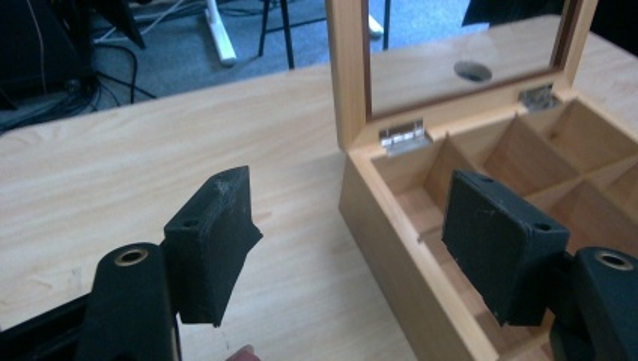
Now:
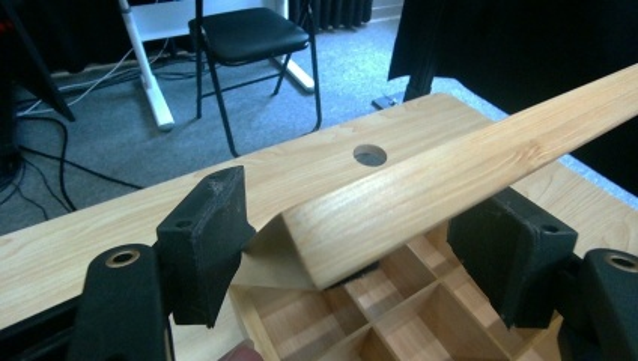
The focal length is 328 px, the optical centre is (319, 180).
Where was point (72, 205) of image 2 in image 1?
hidden
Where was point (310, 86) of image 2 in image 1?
[377, 31]
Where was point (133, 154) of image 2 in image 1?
[196, 86]
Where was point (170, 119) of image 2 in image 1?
[233, 55]
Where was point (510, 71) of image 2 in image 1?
[620, 17]
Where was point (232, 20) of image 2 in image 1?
out of view
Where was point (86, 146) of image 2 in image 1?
[154, 76]
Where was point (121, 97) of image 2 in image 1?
[185, 30]
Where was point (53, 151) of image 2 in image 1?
[124, 77]
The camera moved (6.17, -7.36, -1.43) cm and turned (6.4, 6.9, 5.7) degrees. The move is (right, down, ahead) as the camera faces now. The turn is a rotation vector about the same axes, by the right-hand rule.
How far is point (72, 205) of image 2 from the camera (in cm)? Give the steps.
Same point in image 1: hidden, so can't triangulate
Depth ≈ 112.6 cm
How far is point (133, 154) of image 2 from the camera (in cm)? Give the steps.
Same point in image 1: (196, 86)
Lens distortion: small
With the camera's turn undone = (196, 86) rotated by (-6.4, -6.9, -5.7) degrees = (145, 135)
Parallax in y = 135 - 154 = -19 px
Pixels from centre = 135 - 180 = -45 px
Depth = (focal length · move down - pixels from centre · move ahead) / parallax = (328 · (-7.36) - (-45) · (-1.43)) / (-19) = (-2414.08 - 64.35) / (-19) = -2478.43 / (-19) = 130.4 cm
